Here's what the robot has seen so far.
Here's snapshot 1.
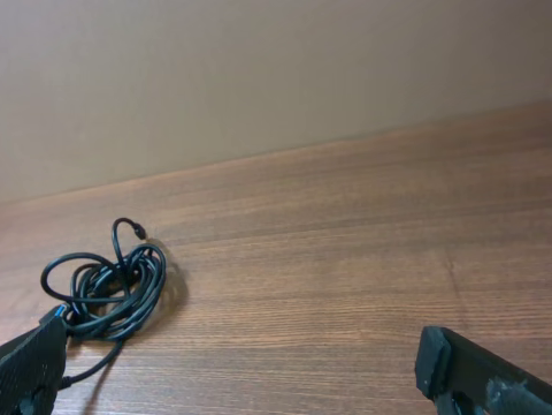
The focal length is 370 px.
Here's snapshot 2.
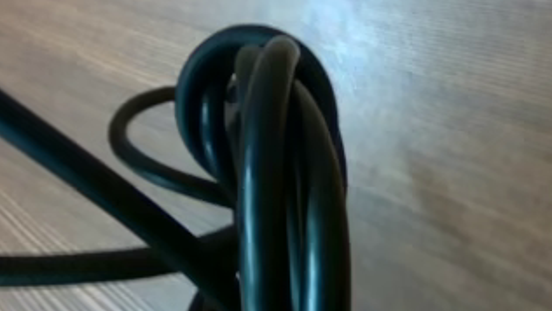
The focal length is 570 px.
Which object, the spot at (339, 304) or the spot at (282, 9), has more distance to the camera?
the spot at (282, 9)
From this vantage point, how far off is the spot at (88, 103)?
410mm
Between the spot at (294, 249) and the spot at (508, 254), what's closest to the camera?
the spot at (294, 249)
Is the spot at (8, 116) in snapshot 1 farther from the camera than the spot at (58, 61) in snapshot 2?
yes
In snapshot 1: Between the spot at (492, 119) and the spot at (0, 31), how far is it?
752mm
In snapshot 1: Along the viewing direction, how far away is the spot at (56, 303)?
411mm
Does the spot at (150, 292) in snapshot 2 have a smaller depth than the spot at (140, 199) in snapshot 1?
yes
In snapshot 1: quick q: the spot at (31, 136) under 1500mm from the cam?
yes
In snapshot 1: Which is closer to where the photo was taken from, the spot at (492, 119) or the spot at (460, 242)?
the spot at (460, 242)
